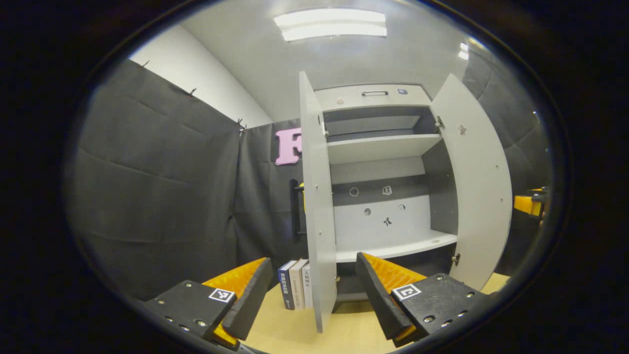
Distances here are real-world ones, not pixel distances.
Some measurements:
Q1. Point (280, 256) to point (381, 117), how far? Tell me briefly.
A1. 101.7 cm

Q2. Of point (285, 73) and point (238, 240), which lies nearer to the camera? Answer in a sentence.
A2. Point (238, 240) is closer to the camera.

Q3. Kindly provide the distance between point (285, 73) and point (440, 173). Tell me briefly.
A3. Somewhere around 222.4 cm.

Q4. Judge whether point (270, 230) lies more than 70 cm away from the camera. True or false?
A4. true

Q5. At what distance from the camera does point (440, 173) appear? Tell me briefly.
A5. Maybe 50.9 cm.

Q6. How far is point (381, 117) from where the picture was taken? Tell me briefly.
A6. 52.1 cm, roughly.

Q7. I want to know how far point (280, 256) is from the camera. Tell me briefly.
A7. 88.9 cm or so.

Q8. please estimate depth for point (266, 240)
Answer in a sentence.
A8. I'd estimate 92.1 cm.

